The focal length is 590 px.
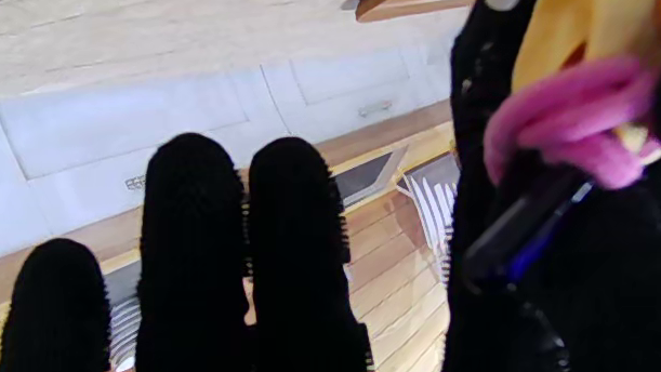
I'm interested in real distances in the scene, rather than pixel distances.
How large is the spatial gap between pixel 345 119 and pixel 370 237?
162 mm

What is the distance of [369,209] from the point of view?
2.424 feet

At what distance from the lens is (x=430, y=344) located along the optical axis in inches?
28.85

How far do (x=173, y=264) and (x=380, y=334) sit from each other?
0.597 m

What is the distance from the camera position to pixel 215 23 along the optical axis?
1.442 ft

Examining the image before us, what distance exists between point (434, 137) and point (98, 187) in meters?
0.553

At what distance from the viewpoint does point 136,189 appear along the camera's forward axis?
52.6 centimetres

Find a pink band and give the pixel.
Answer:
[571, 120]

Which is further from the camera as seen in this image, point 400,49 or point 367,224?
point 400,49

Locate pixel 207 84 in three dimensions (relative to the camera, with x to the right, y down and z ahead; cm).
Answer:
(-12.9, -10.5, 62.0)

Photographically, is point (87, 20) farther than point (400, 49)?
No

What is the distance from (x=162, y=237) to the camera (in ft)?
0.344

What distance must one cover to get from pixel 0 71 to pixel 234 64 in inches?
10.74

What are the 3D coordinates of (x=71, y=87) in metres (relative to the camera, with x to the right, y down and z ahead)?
(-0.211, -0.080, 0.481)

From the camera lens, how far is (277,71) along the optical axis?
70.5 cm

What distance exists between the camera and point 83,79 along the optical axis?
1.545 feet

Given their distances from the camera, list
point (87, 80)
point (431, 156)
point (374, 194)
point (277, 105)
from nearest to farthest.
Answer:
point (87, 80) < point (277, 105) < point (374, 194) < point (431, 156)

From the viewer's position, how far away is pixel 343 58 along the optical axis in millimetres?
809
